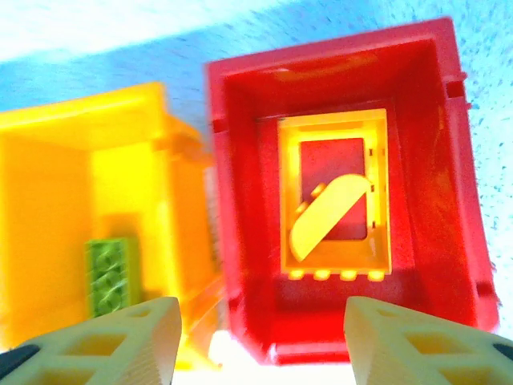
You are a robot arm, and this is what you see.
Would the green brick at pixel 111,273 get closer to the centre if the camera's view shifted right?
no
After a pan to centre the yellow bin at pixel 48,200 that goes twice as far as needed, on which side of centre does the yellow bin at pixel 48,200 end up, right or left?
right
